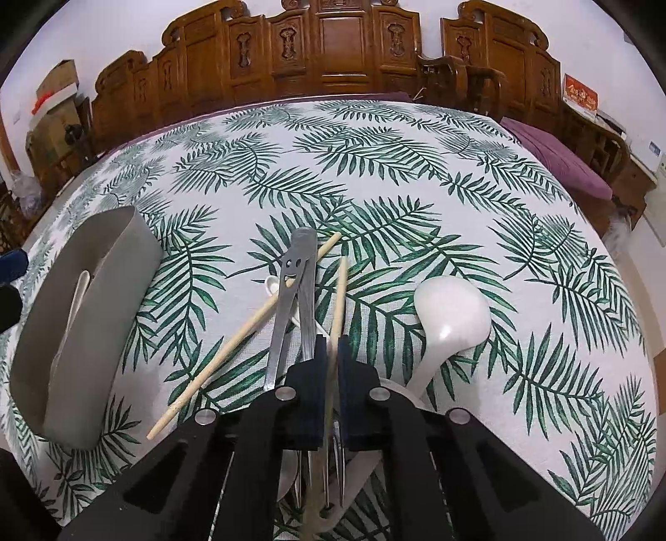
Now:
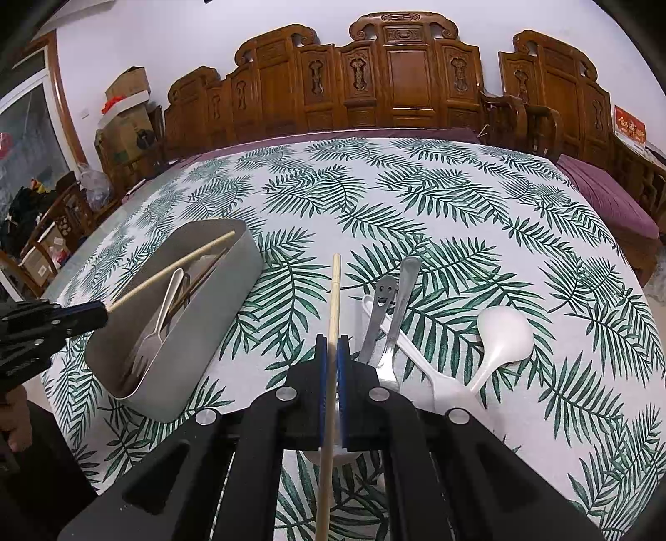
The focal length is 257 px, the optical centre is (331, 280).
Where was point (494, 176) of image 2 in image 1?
[430, 132]
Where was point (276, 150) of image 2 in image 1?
[194, 127]
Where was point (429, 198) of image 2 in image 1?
[352, 156]
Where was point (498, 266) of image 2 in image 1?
[437, 227]
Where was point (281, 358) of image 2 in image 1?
[179, 366]
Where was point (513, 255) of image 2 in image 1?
[455, 214]
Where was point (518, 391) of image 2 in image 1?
[477, 383]
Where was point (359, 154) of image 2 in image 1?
[278, 119]
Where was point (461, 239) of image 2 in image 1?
[390, 198]
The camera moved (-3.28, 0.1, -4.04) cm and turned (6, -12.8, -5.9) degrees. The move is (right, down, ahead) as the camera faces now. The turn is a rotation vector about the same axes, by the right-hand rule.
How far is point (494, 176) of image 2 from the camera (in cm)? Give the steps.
In image 1: (430, 132)
Lens distortion: too large to triangulate
Estimated depth ≈ 35.3 cm
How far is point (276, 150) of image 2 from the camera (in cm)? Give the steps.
In image 1: (194, 127)
Lens distortion: too large to triangulate
Estimated depth ≈ 61.4 cm
